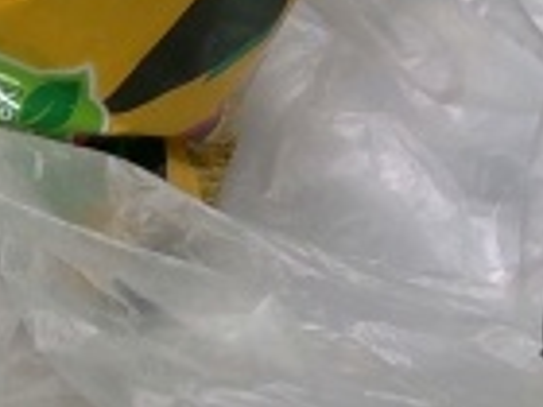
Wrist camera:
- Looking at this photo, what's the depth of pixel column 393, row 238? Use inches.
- About 7.7 in.
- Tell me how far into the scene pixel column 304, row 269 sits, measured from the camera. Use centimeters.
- About 17.6 cm.
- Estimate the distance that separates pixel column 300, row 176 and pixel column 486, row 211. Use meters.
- About 0.044 m.
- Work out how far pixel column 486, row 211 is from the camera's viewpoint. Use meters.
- About 0.204 m.
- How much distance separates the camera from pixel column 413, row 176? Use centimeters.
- About 20.3 cm.
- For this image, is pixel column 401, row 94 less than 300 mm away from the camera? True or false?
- True.
